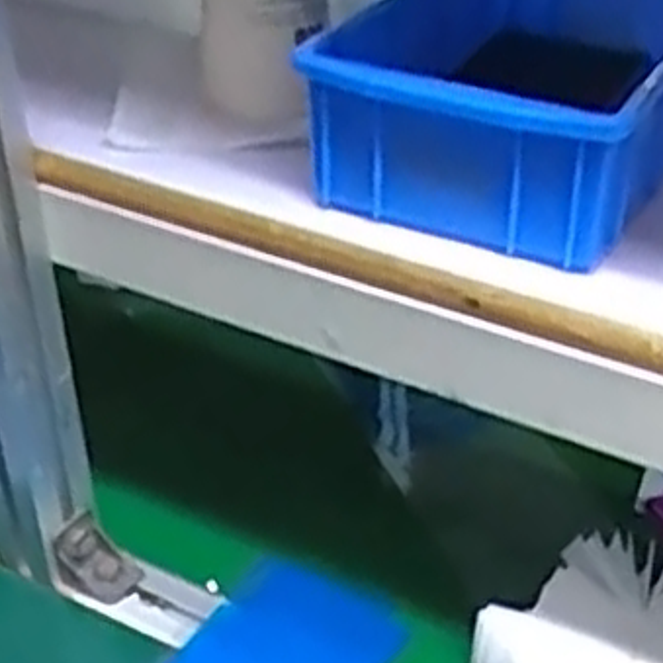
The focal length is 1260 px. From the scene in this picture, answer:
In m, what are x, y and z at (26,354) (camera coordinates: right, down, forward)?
(-0.140, 0.011, 0.581)

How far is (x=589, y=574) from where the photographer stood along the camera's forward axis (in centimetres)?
58.4

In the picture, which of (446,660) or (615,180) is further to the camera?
(446,660)

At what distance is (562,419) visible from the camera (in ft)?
1.478

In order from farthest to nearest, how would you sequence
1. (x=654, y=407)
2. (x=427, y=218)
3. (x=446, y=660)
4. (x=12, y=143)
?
(x=446, y=660), (x=12, y=143), (x=427, y=218), (x=654, y=407)

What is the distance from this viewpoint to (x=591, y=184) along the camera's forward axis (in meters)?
0.440

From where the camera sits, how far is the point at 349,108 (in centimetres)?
47.1

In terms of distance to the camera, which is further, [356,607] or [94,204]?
[356,607]

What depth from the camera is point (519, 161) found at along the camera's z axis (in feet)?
1.467

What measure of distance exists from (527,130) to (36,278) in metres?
0.237

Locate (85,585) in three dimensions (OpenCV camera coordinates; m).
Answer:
(-0.127, 0.131, 0.644)

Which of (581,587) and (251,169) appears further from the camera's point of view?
(581,587)

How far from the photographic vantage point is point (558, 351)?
44.1cm

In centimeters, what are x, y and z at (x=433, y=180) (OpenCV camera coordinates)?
(3.8, -5.6, 47.4)

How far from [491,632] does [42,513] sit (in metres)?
0.234

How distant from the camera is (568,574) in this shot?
587mm

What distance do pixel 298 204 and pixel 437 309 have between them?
0.243 ft

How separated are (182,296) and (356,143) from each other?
105mm

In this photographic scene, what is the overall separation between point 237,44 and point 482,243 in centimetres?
16.9

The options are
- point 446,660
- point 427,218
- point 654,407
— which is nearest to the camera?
point 654,407

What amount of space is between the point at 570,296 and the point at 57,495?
0.297m

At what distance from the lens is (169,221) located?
52.1 centimetres

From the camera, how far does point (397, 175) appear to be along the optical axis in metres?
0.480
